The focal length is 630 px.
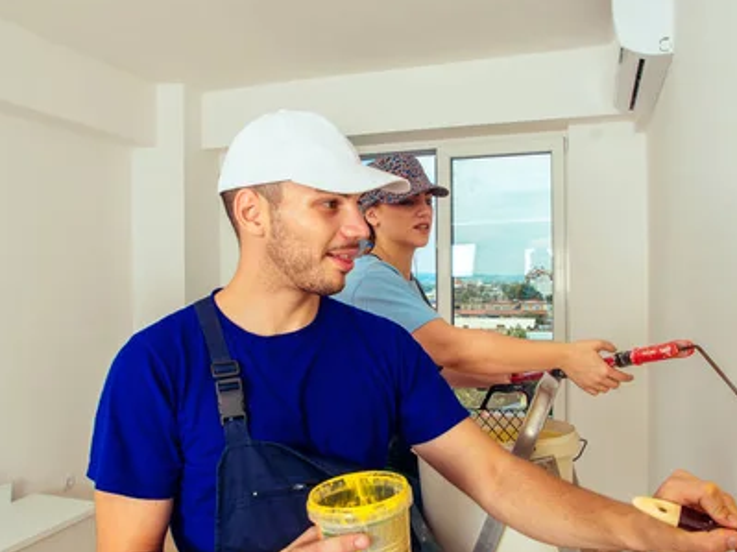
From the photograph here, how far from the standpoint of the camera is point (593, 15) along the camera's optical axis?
255cm

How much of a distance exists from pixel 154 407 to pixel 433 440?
0.45 meters

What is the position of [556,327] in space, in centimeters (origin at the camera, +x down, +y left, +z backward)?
(27, -99, -325)

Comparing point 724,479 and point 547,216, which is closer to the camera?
point 724,479

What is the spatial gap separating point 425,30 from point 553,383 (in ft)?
6.38

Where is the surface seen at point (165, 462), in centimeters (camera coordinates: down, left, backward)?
(25, 27, -85)

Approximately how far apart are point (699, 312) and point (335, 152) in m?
1.09

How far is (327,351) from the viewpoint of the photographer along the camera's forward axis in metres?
0.98

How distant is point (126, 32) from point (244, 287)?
2276mm

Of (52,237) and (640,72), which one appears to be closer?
(640,72)

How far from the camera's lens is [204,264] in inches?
143

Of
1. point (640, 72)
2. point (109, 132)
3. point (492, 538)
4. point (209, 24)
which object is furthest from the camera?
point (109, 132)

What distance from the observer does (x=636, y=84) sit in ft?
7.61

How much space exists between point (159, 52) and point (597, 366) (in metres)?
2.60

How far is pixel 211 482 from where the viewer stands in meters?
0.86

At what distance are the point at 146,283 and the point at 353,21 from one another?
6.02 feet

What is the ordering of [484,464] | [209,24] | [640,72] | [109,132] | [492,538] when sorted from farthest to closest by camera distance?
[109,132]
[209,24]
[640,72]
[492,538]
[484,464]

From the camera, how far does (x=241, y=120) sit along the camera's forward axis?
352cm

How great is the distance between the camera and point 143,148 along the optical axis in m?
3.54

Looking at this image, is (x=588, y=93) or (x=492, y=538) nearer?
(x=492, y=538)

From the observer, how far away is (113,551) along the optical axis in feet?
2.64

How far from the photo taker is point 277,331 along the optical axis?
976mm

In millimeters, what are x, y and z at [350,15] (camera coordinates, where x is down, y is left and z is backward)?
(-1063, 72, -2617)
